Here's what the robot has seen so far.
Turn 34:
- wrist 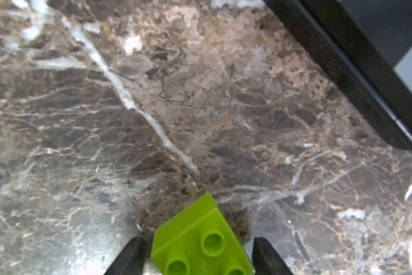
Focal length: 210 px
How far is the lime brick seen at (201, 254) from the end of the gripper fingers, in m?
0.013 metres

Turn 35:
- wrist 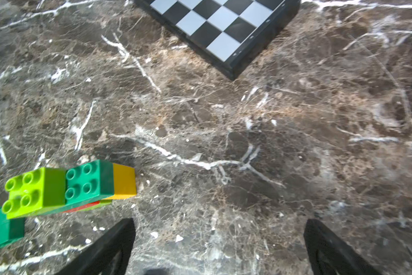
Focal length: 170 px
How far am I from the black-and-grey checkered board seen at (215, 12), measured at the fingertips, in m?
0.252 metres

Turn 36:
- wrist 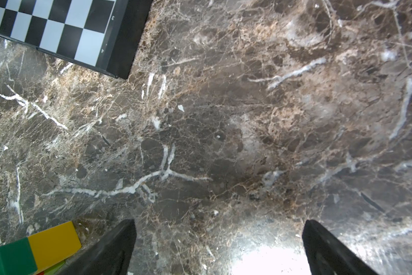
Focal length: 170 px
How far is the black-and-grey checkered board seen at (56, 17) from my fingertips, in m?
0.269 metres

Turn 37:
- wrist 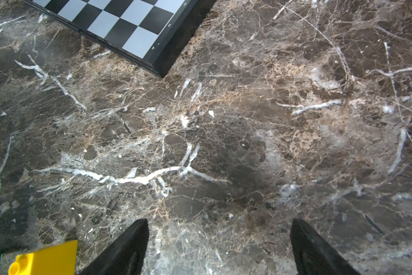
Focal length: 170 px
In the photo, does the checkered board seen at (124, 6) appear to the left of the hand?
Yep

